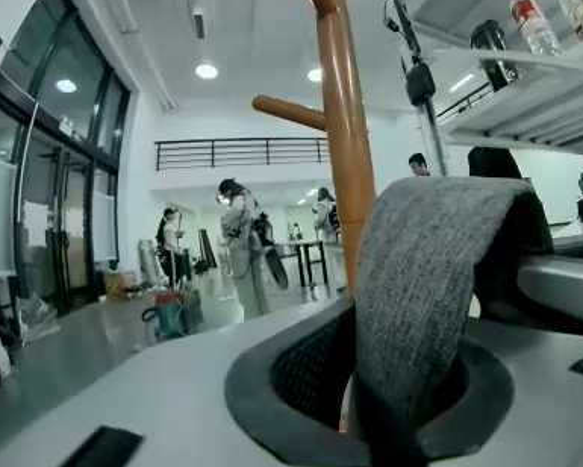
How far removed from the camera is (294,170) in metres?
5.401

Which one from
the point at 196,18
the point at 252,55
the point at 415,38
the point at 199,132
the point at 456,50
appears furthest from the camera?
the point at 199,132

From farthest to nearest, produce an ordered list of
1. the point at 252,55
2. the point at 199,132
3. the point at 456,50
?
the point at 199,132 → the point at 252,55 → the point at 456,50

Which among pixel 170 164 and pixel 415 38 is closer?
pixel 415 38

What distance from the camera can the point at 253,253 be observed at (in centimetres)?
217.6

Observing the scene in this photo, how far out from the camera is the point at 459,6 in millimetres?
351

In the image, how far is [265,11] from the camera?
111.24 inches

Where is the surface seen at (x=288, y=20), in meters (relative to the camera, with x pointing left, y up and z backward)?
(0.307, 3.618, -3.016)

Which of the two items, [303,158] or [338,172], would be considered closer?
[338,172]

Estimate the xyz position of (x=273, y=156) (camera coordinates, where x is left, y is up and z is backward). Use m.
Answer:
(0.484, 1.796, -5.367)

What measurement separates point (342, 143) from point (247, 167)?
17.933ft

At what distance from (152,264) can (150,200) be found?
142.6 centimetres

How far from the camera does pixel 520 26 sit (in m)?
0.180

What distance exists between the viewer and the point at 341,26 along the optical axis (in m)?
0.134

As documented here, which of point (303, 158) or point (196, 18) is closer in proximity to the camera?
point (196, 18)

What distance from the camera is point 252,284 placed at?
218.3cm

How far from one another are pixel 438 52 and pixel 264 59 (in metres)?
4.980

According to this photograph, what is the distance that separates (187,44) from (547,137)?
17.562ft

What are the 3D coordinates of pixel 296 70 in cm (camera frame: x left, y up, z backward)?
(8.9, 361.7, -442.0)

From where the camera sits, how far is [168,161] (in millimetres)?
5171

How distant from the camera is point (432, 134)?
43.9cm

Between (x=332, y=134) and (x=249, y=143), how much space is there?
560.2 cm

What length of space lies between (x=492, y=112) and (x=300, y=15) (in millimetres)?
4265
